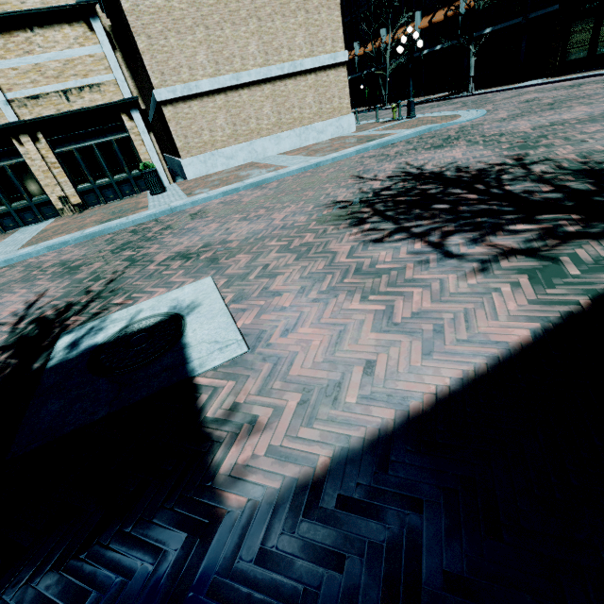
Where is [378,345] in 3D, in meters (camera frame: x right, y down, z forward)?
(0.65, 0.37, 2.56)

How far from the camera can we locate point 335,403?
7.13ft

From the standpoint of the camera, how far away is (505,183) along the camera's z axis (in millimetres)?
5184

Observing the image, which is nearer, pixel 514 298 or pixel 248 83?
pixel 514 298

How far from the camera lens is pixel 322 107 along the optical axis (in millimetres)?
15398

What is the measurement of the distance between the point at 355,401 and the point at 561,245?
295 cm

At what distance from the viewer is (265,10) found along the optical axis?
1282 centimetres

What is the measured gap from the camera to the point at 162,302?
4.12 metres

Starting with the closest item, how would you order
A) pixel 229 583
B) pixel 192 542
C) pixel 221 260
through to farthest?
pixel 229 583, pixel 192 542, pixel 221 260

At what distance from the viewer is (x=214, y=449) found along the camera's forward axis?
6.78 feet

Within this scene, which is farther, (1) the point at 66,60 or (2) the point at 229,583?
(1) the point at 66,60

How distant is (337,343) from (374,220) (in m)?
3.04

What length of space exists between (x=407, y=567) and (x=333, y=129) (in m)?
18.0

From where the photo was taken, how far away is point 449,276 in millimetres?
3205

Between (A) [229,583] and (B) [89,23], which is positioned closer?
(A) [229,583]

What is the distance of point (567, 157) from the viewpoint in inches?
223

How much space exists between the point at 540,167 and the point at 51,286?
9342 mm

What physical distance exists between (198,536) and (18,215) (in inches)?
630

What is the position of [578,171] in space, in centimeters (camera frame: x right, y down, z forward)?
(453, -215, 496)

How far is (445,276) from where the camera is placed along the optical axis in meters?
3.21

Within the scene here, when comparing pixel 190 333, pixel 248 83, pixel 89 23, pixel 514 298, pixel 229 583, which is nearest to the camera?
pixel 229 583

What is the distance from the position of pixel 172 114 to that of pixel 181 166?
2.10 metres

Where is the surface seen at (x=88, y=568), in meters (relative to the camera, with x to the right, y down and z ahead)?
(-1.15, 1.44, 1.63)
